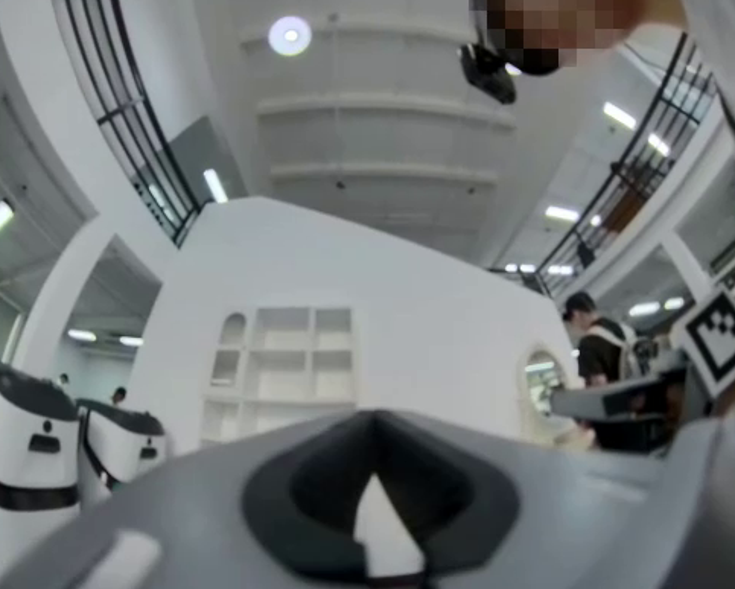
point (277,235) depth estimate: 2259 millimeters
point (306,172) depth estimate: 4780 millimeters
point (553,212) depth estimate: 5277 millimeters
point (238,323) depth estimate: 1444 millimeters
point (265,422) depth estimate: 1324 millimeters
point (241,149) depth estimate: 3429 millimeters
